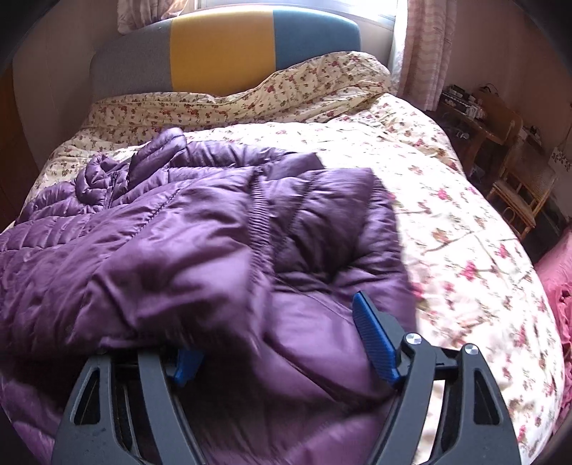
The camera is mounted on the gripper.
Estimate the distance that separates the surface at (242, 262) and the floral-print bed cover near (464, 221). 284 mm
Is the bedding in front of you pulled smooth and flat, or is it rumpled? It's rumpled, with folds and creases, especially towards the headboard.
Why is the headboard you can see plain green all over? It isn't green; it has grey, yellow and blue sections.
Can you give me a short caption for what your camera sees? A puffy purple garment lies on a bed in front of a gripper.
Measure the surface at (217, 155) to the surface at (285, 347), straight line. 190 mm
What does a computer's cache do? It keeps recently or often used data close at hand so the computer can get to it faster.
